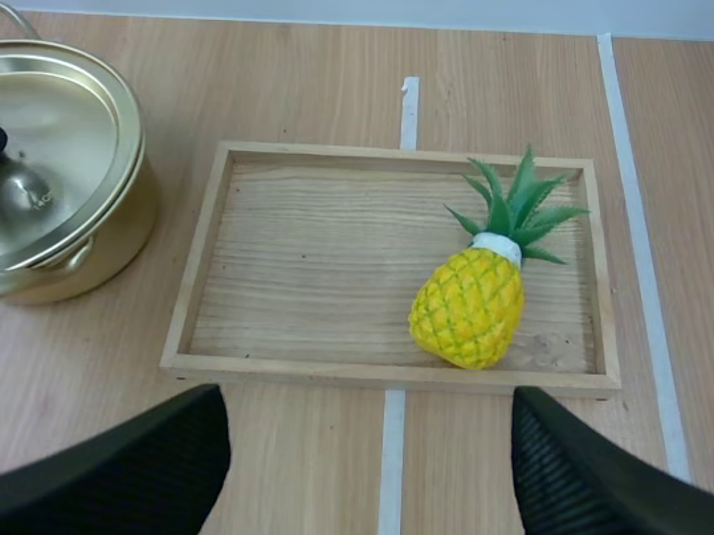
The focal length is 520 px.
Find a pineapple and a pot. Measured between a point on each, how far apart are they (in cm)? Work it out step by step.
Pineapple: pixel (466, 307), depth: about 26.5 cm
Pot: pixel (60, 171), depth: about 28.7 cm
Gap across the image: about 23.8 cm
Depth gap = 28.7 - 26.5 = 2.2 cm
Total distance = sqrt(gap across the image^2 + depth gap^2) = sqrt(23.8^2 + 2.2^2) = 23.9 cm
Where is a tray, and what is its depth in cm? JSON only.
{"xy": [386, 372], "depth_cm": 29.6}
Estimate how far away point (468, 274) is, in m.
0.274
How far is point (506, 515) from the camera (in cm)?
28.4
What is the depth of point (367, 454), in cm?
29.6
